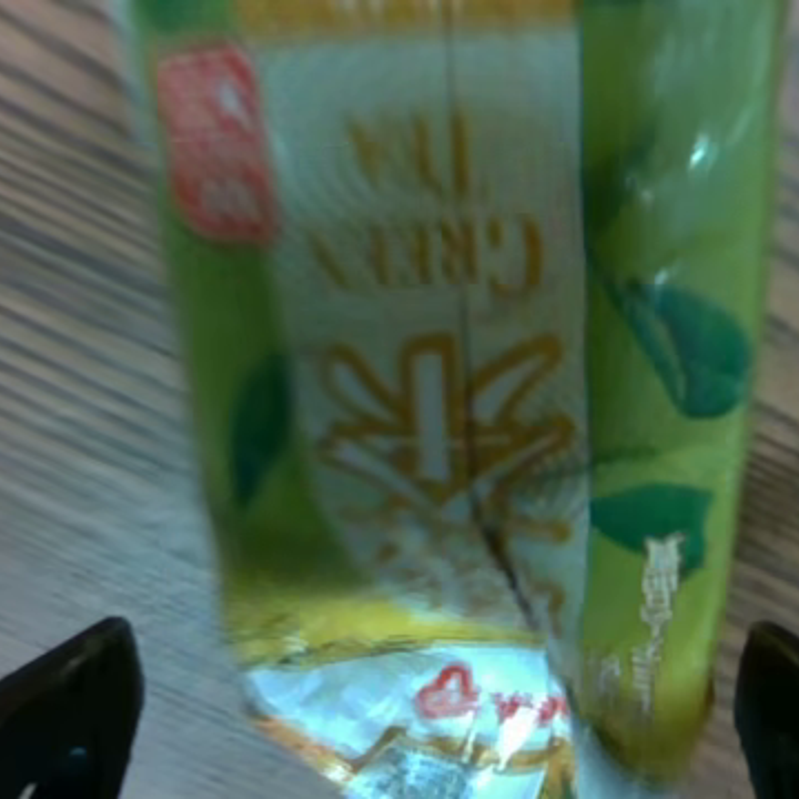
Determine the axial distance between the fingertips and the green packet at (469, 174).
18 mm
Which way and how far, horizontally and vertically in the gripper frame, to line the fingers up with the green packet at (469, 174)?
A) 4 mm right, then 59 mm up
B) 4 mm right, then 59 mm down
A
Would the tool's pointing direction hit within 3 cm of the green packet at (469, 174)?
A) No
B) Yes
A
